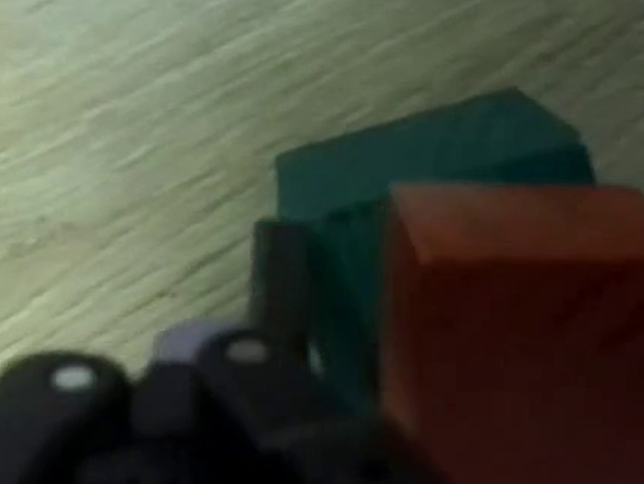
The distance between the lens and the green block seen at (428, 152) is 7.5 in.
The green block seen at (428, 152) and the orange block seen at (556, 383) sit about 2.5 in from each other.
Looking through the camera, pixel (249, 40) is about 8.5 in away.
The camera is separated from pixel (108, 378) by 4.6 in.
